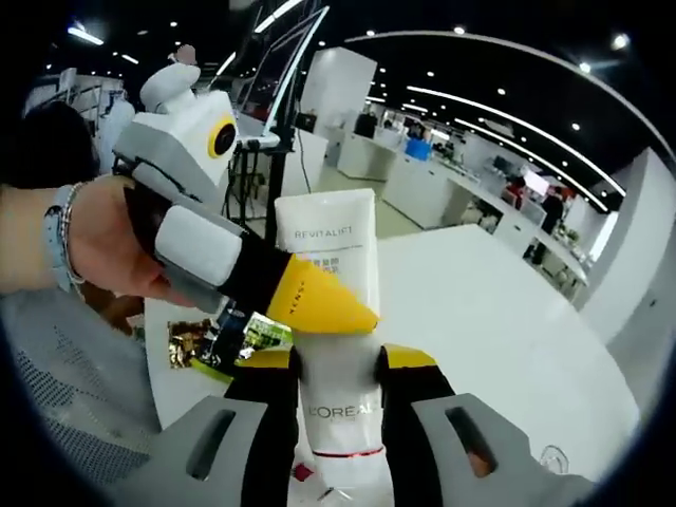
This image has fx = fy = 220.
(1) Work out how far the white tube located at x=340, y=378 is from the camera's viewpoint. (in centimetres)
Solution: 9.8 centimetres
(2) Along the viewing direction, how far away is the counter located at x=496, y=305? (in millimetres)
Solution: 417 millimetres
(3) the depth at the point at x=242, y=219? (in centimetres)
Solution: 152.3 centimetres
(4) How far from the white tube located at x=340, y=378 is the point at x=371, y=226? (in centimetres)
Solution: 8.4 centimetres
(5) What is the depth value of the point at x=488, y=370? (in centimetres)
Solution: 26.4 centimetres
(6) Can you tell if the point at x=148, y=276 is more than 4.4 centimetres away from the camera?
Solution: Yes
